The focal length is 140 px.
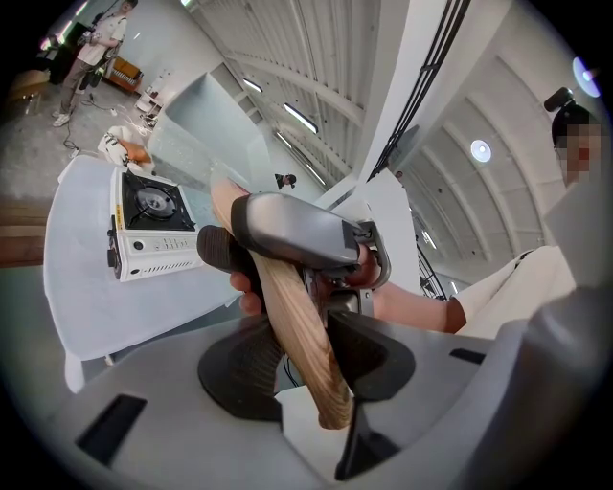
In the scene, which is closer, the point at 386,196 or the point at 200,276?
the point at 200,276

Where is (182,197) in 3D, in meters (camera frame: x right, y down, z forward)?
(-0.455, -0.167, 0.429)

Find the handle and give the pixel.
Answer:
(297, 338)

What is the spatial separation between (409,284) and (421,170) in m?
4.884

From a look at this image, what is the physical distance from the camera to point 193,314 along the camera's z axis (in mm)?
327

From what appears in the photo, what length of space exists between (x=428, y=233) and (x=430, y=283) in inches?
123.74

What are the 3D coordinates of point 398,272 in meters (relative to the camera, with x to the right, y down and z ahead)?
(2.623, 0.835, 3.584)

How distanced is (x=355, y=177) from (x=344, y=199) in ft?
3.498

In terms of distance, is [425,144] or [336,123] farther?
[425,144]

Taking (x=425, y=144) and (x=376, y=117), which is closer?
(x=376, y=117)

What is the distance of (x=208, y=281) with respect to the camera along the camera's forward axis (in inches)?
17.08

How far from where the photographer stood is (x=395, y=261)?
359.3 centimetres

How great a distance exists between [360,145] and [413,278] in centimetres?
376.5

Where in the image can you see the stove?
(151, 225)

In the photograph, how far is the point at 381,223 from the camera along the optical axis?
3.665 m

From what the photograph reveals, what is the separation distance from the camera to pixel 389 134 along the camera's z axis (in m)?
1.670

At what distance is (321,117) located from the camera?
2.507 metres

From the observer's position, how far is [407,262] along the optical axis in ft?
11.646

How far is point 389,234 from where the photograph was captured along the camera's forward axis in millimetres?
3624
